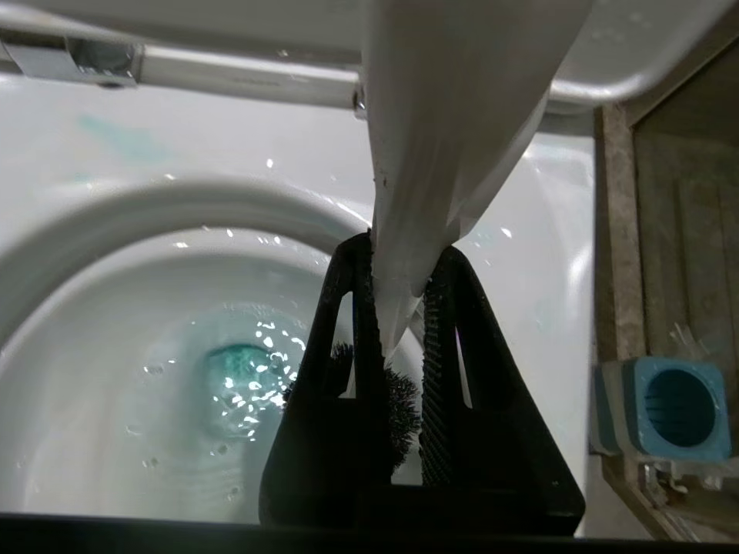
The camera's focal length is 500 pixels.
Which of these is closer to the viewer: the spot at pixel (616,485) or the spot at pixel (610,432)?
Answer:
The spot at pixel (610,432)
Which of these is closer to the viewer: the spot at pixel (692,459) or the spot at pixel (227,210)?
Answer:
The spot at pixel (227,210)
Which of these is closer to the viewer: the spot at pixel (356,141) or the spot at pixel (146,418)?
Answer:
The spot at pixel (356,141)
